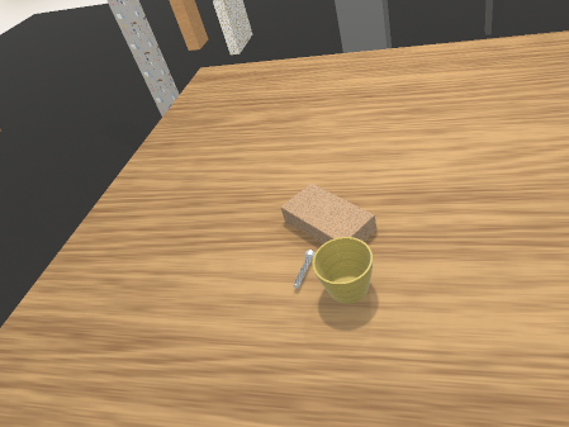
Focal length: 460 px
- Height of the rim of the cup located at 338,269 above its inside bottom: 4.9 centimetres
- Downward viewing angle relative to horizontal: 41°
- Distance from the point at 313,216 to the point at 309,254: 5.9 centimetres
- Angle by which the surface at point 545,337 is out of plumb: 90°
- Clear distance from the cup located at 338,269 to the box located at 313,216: 1.3 centimetres
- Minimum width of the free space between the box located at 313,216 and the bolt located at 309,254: 2.2 centimetres
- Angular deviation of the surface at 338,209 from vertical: 90°
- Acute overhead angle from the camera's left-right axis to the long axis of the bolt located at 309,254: 67°
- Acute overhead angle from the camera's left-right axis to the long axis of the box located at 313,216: 48°
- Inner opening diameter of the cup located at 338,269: 6.7 centimetres
